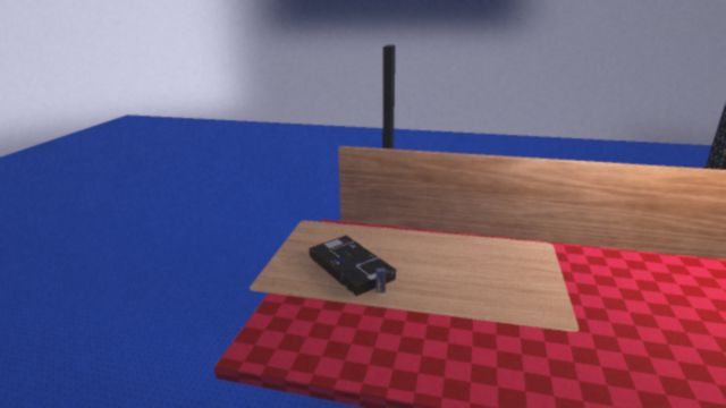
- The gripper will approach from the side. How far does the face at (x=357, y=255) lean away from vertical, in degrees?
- 90 degrees
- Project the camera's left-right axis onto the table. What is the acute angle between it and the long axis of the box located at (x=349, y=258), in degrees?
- 54 degrees
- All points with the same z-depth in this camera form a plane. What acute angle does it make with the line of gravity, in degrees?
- 24 degrees
